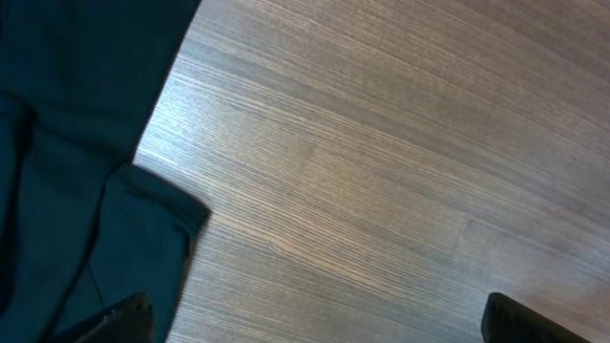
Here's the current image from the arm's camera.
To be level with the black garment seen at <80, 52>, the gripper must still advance 21 centimeters.
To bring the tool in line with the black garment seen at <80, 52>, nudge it left.
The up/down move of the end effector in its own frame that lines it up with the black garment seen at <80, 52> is 5 centimeters up.
